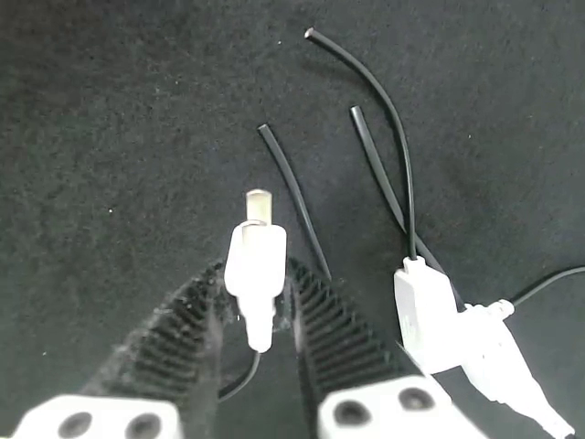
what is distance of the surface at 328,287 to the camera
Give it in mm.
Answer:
117
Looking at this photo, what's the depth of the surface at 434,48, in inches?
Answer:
7.7
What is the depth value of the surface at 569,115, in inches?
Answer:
8.8
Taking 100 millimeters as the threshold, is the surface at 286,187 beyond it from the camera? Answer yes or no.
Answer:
yes
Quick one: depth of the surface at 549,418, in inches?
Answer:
8.0
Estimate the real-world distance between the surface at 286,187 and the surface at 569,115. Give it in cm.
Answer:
16.0
